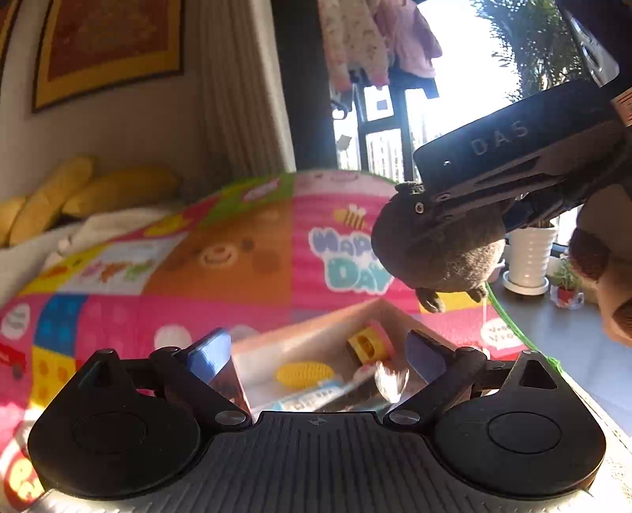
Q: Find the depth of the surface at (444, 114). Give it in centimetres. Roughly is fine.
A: 195 centimetres.
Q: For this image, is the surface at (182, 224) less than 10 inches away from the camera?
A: No.
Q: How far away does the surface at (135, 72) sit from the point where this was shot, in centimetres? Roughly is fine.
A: 82 centimetres.
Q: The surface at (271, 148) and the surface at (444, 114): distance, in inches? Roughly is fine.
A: 74 inches.
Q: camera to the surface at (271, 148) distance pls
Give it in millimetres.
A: 683 millimetres.
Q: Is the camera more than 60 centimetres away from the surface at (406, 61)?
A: Yes.
